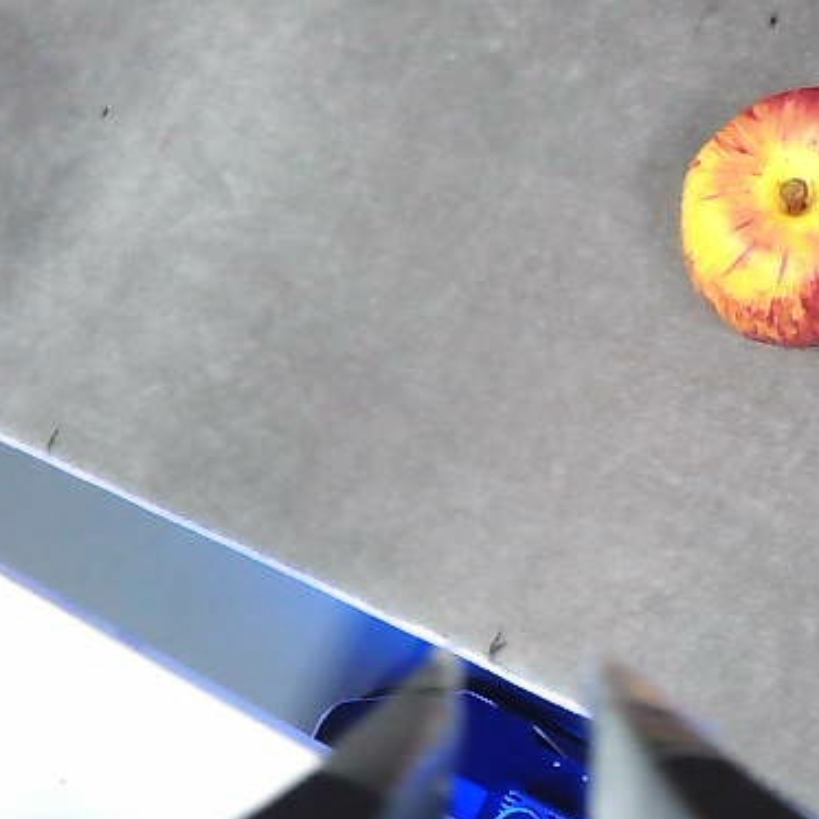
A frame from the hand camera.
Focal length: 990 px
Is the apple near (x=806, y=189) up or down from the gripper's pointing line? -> Up
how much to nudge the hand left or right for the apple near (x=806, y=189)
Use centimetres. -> 8.0 centimeters to the right
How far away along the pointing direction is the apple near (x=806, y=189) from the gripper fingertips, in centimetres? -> Approximately 17.6 centimeters
